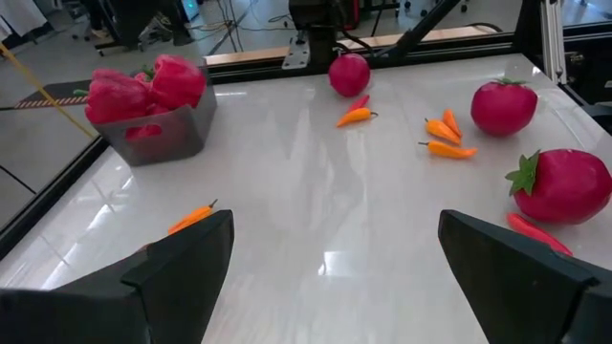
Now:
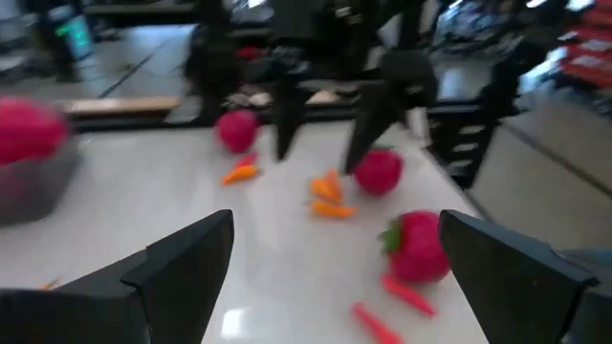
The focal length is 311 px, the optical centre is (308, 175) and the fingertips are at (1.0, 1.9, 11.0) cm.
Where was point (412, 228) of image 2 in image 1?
[552, 166]
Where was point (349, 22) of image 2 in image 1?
out of view
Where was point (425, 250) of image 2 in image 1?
[568, 189]
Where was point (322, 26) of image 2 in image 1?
out of view
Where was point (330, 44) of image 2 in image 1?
out of view
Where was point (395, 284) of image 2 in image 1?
[525, 224]
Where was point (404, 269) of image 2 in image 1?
[538, 210]
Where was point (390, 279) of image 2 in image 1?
[520, 219]
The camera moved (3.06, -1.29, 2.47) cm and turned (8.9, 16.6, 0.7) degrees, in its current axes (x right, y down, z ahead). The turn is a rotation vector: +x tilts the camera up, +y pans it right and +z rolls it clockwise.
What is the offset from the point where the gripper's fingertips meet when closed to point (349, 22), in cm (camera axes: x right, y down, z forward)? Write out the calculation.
Same point in image 1: out of view, so can't triangulate
Depth ≈ 26.6 cm
Right of the camera = (x − centre x) × depth ÷ focal length = (349 − 308) × 26.6 ÷ 311 = 3.5 cm
Down from the camera = (y − centre y) × depth ÷ focal length = (22 − 175) × 26.6 ÷ 311 = -13.1 cm
Offset = (right, down, depth) − fingertips = (3.5, -13.1, 26.6) − (1.0, 1.9, 11.0) = (2.5, -15.0, 15.6) cm
Between the fingers? no
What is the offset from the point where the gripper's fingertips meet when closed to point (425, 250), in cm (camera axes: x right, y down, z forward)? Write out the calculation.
Same point in image 1: (568, 189)
Lens distortion: small, but the parallax is too slight for a reliable depth
Depth ≈ 27.8 cm
Right of the camera = (x − centre x) × depth ÷ focal length = (425 − 308) × 27.8 ÷ 311 = 10.5 cm
Down from the camera = (y − centre y) × depth ÷ focal length = (250 − 175) × 27.8 ÷ 311 = 6.7 cm
Offset = (right, down, depth) − fingertips = (10.5, 6.7, 27.8) − (1.0, 1.9, 11.0) = (9.5, 4.8, 16.8) cm
Between the fingers? no
